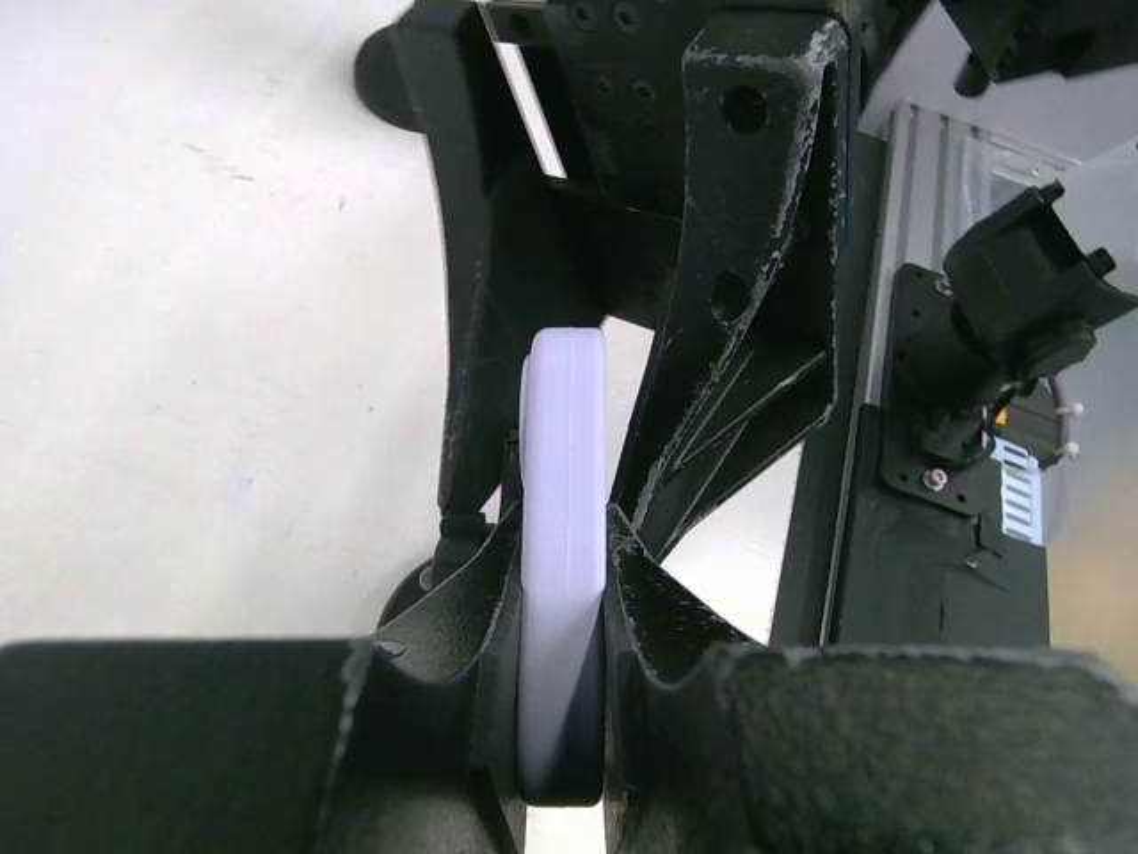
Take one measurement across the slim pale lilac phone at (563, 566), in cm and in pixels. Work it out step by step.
Actual span: about 1.3 cm
Opposite edges: (519, 566), (605, 567)
Apparent span = sqrt((605 - 519)^2 + (567 - 566)^2) = 86 px
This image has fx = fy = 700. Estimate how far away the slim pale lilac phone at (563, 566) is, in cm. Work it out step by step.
Depth = focal length * actual span / apparent span = 700 * 1.3 / 86 = 10.6 cm
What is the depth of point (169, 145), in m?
0.472
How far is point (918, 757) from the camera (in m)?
0.031
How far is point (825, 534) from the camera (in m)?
0.429
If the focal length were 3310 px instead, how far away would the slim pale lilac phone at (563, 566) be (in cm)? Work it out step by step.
Depth = focal length * actual span / apparent span = 3310 * 1.3 / 86 = 50.0 cm
